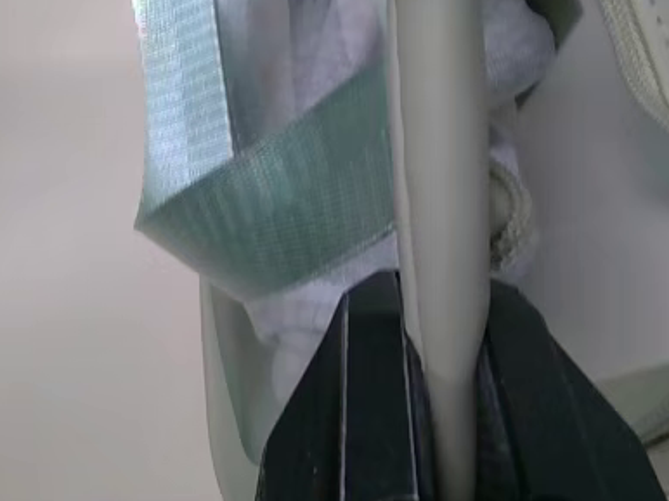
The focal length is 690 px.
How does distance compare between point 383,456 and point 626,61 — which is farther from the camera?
point 626,61

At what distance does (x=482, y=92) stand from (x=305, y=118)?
38 mm

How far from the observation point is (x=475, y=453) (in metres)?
0.067

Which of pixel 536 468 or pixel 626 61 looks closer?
pixel 536 468

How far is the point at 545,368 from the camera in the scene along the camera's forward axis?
2.61 inches

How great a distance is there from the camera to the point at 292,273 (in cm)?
11.7

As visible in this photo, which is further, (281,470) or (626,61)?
(626,61)

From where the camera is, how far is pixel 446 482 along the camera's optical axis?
67 mm

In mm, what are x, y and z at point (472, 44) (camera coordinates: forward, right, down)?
(73, 15, -22)

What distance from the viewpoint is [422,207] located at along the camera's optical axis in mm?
70

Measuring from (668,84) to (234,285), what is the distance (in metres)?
0.078

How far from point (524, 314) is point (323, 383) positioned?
0.023 meters

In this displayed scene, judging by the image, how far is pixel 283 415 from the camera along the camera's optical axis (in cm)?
6.5

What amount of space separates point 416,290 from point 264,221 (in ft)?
0.159

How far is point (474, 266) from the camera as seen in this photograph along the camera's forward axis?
7.0 cm

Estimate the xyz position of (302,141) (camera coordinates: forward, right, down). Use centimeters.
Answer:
(10.7, -0.5, -1.7)

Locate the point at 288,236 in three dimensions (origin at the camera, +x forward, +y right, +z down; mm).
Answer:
(113, -7, -2)

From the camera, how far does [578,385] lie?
0.065m

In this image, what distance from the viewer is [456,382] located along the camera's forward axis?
68mm

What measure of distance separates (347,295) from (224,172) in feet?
0.141
